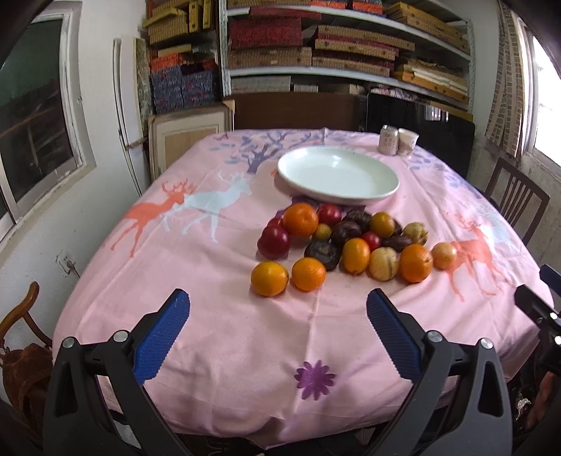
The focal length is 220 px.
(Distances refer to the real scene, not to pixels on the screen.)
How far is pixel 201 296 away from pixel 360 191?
33.8 centimetres

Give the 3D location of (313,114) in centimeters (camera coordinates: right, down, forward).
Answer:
(23.5, -75.2, 124.1)

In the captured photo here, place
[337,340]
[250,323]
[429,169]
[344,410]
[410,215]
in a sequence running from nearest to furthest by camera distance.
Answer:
[344,410], [337,340], [250,323], [410,215], [429,169]

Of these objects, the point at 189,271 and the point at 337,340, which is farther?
the point at 189,271

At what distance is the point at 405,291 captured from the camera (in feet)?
0.692

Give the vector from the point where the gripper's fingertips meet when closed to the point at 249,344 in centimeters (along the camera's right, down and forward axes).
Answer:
(-2.5, 6.8, 4.5)

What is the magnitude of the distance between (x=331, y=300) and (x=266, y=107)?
1.347 metres

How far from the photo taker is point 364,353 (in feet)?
0.493

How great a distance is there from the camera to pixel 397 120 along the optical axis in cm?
111.0

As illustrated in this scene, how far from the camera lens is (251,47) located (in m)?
0.949

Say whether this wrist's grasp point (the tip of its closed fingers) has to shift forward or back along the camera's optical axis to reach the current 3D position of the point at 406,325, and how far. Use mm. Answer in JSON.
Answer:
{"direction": "back", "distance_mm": 61}

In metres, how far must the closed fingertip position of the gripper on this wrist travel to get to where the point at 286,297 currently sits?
0.099

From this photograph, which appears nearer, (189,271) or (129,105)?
(189,271)

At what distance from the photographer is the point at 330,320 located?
7.05 inches

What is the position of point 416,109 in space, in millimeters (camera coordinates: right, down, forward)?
(925, -809, 1041)

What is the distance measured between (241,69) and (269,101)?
303 millimetres

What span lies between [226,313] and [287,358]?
0.081 metres

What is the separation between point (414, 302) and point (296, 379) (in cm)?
15.0

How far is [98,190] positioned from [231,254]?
123.5 cm

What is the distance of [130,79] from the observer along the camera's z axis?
3.084ft

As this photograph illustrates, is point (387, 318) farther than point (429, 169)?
No

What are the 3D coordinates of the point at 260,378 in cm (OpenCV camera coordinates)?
(-1.4, 11.9, 14.5)

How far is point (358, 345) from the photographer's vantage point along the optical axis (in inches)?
6.15

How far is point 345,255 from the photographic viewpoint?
9.63 inches

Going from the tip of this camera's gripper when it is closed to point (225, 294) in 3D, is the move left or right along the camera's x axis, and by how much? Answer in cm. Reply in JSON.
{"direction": "left", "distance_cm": 5.6}

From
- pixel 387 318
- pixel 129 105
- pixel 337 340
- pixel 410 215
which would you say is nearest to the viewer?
pixel 387 318

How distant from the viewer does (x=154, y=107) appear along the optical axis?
128.9 cm
